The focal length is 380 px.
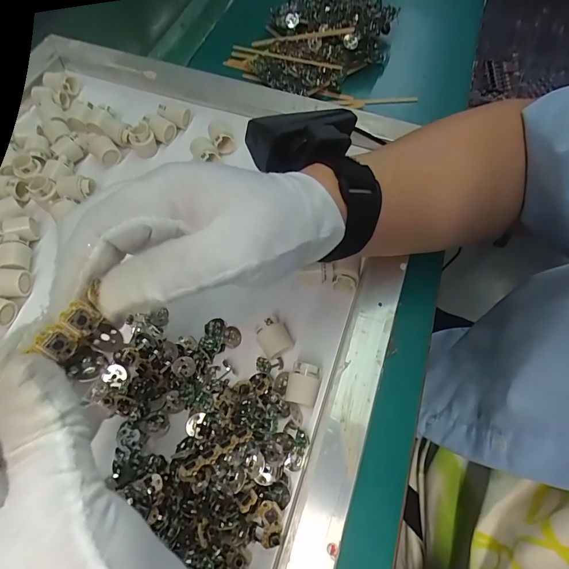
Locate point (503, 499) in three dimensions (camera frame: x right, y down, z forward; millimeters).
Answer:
(117, 115, 205)

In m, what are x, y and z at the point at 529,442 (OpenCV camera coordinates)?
(0.125, 0.081, 0.196)

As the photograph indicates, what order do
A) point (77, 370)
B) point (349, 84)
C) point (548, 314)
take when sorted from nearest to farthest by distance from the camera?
point (77, 370) → point (548, 314) → point (349, 84)

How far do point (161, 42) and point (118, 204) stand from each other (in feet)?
1.277

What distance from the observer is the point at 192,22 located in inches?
17.64

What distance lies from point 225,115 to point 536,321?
31.1 cm

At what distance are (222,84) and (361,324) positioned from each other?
27.6cm

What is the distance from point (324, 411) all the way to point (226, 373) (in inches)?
2.88

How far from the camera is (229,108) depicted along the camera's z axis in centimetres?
37.1

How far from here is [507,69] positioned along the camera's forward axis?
2.960 ft

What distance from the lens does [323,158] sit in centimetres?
22.0

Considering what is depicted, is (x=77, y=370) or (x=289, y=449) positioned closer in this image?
(x=77, y=370)

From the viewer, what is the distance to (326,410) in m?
0.240

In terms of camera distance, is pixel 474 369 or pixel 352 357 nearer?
pixel 352 357

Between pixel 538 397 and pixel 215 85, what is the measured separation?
36.9 centimetres

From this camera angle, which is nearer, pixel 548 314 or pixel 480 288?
pixel 548 314

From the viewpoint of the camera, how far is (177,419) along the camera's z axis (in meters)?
0.253

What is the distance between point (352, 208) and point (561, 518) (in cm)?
17.4

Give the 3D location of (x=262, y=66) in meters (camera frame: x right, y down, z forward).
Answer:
(-0.023, -0.229, 0.403)

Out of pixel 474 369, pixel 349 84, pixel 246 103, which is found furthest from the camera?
pixel 349 84

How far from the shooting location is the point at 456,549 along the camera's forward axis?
25.1cm

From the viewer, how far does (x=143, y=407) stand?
25.1cm

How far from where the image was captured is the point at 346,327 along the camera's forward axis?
26.8cm
